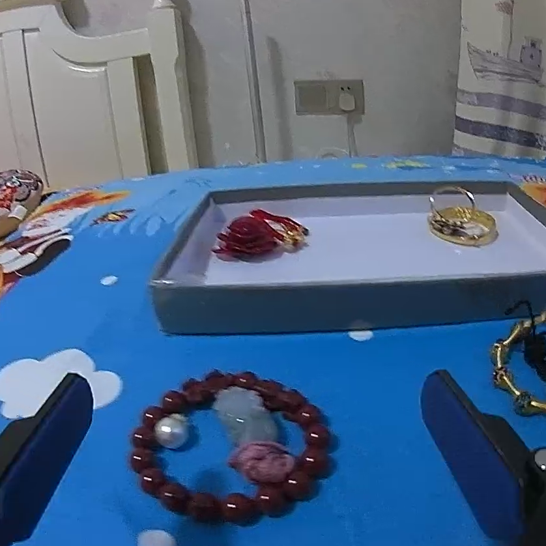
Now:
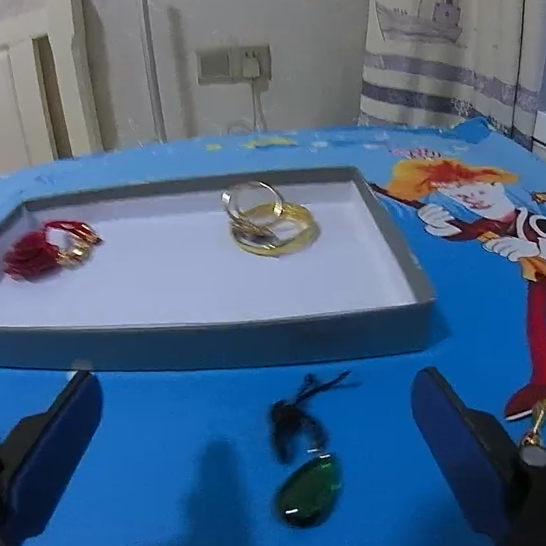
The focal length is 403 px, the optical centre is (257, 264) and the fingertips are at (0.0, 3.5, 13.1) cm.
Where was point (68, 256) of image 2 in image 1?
[290, 238]
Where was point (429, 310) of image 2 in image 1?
out of view
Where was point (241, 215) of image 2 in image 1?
[439, 214]
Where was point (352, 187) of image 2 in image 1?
[508, 198]
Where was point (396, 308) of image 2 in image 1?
out of view
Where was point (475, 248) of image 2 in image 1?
out of view
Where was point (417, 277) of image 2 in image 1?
out of view
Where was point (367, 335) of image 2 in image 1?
out of view
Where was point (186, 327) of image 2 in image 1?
[466, 279]
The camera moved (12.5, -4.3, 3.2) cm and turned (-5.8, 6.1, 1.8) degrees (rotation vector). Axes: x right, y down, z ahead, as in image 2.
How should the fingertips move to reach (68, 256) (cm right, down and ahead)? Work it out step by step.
Same point in image 1: (290, 238)
Lens distortion: too large to triangulate
Depth ≈ 26.7 cm
Right of the camera ≈ -13.6 cm
Down from the camera ≈ -0.6 cm
From the fingertips = (right, down, depth) - fingertips = (-13.6, -0.6, 26.7) - (0.0, 3.5, 13.1) = (-13.6, -4.1, 13.6) cm
If I closed now, would that point be between the fingertips? no
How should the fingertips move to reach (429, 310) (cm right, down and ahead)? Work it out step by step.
Same point in image 1: out of view, so can't triangulate
Depth ≈ 17.0 cm
Right of the camera ≈ 7.8 cm
Down from the camera ≈ 2.1 cm
From the fingertips = (right, down, depth) - fingertips = (7.8, 2.1, 17.0) - (0.0, 3.5, 13.1) = (7.8, -1.4, 3.9) cm
If I closed now, would that point be between the fingertips? no
